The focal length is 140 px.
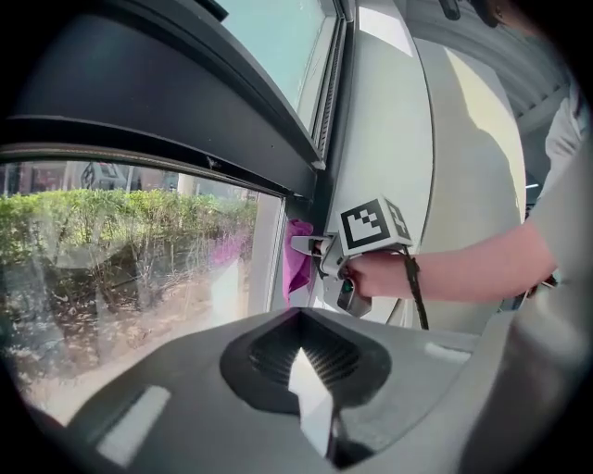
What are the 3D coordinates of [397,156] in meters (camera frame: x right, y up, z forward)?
(0.261, 0.208, 0.287)

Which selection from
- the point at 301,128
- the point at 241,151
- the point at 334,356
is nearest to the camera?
the point at 334,356

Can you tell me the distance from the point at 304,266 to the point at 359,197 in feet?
0.75

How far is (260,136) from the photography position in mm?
138

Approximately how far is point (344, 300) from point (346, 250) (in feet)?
0.26

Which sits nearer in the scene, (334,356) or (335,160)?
(334,356)

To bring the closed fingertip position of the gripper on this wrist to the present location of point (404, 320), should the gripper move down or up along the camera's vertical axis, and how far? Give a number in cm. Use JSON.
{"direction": "down", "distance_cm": 18.7}

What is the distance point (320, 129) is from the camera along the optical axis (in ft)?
0.88

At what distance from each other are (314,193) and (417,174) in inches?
10.91

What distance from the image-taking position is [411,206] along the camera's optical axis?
289mm

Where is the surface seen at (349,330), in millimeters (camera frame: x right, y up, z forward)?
(30, -53, 67)

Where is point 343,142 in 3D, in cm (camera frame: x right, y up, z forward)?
(12.9, 26.4, 33.3)

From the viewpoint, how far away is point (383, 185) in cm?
31.2

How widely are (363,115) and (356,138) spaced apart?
0.08 meters

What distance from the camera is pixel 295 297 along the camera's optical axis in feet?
1.36

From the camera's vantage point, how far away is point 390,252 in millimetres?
162

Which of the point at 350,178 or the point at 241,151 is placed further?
the point at 350,178

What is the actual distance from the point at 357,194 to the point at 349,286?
250 millimetres

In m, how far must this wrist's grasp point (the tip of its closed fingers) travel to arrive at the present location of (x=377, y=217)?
0.12

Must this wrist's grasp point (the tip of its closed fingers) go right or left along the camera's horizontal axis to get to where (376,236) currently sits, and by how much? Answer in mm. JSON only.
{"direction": "right", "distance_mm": 82}

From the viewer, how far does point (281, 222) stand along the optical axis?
0.39 metres

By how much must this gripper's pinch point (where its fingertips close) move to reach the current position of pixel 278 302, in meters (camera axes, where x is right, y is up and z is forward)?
(-0.068, -0.164, 0.321)

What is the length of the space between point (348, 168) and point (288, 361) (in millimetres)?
404

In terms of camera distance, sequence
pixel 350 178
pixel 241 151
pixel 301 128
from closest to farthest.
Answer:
1. pixel 241 151
2. pixel 301 128
3. pixel 350 178

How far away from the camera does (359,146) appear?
320 millimetres

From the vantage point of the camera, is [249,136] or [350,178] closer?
[249,136]

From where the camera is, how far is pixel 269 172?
0.18 meters
